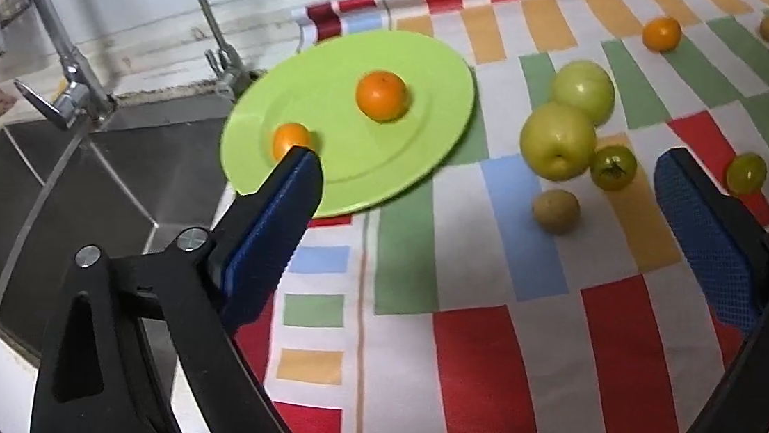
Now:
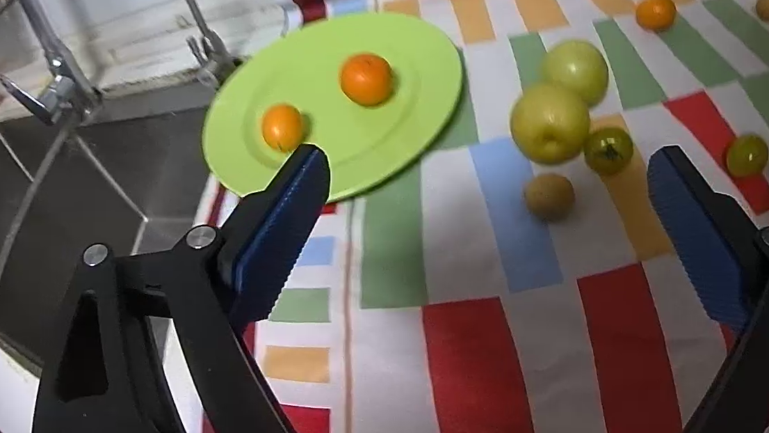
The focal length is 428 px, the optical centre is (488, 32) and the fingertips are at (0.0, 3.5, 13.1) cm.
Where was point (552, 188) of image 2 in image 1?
[558, 203]
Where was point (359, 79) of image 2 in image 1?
[374, 96]
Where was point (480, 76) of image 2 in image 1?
[491, 94]
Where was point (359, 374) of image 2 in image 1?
[371, 377]
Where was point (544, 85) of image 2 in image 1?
[552, 105]
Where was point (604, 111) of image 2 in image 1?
[610, 130]
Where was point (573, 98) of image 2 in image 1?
[580, 117]
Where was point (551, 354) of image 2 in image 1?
[555, 361]
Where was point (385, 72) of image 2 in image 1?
[399, 89]
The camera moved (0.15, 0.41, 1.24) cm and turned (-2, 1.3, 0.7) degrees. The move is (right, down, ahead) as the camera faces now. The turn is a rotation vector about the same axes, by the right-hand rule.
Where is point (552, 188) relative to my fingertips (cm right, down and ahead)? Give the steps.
Same point in image 1: (558, 203)
Lens distortion: small
Corrected for the turn = (558, 203) rotated by (2, -1.3, -0.7) degrees = (549, 185)
Disparity in x = 549 − 552 = -3 px, too small to triangulate
Depth by eye ≈ 21.8 cm
Right of the camera ≈ 3.4 cm
Down from the camera ≈ 8.4 cm
Offset = (right, down, depth) − fingertips = (3.4, 8.4, 21.8) − (0.0, 3.5, 13.1) = (3.4, 4.9, 8.7) cm
Between the fingers? no
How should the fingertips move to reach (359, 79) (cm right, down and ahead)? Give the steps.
Same point in image 1: (374, 96)
Lens distortion: small
Corrected for the turn = (374, 96) rotated by (2, -1.3, -0.7) degrees = (365, 83)
Disparity in x = 365 − 359 = 6 px, too small to triangulate
Depth by eye ≈ 29.6 cm
Right of the camera ≈ -9.2 cm
Down from the camera ≈ 3.4 cm
Offset = (right, down, depth) − fingertips = (-9.2, 3.4, 29.6) − (0.0, 3.5, 13.1) = (-9.2, -0.1, 16.5) cm
Between the fingers? no
